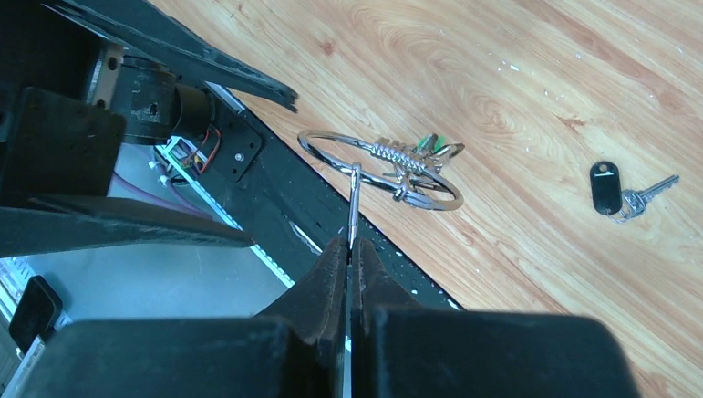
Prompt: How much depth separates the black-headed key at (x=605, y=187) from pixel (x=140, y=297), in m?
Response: 0.215 m

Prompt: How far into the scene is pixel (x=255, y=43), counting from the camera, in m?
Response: 0.469 m

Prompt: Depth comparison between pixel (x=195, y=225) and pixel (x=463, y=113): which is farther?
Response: pixel (x=463, y=113)

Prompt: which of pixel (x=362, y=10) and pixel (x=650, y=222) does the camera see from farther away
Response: pixel (x=362, y=10)

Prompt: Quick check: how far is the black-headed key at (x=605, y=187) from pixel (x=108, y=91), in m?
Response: 0.382 m

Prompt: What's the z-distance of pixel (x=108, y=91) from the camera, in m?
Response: 0.171 m

